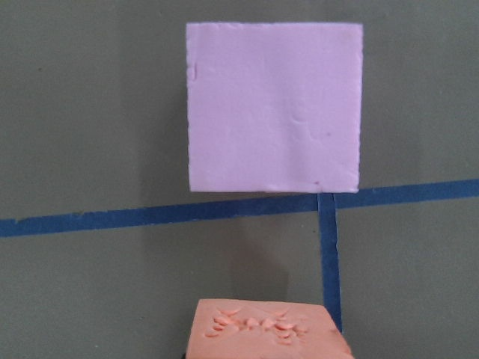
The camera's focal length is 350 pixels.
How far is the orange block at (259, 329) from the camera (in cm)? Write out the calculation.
Physical size ≈ 6.0 cm
Opposite edges: (191, 329), (337, 329)
Size in the image = 337 − 191 = 146 px
Depth = focal length × physical size ÷ size in the image = 350 × 6.0 ÷ 146 = 14.4 cm
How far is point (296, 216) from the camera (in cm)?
18.7
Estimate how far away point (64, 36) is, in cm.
17.2
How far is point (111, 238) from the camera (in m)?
0.184
